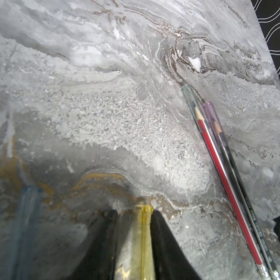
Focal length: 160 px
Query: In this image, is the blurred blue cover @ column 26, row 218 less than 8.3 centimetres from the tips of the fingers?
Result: Yes.
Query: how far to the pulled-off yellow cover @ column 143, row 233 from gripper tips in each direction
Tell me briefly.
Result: I'd say 0.5 centimetres right, 1.0 centimetres down and 0.0 centimetres back.
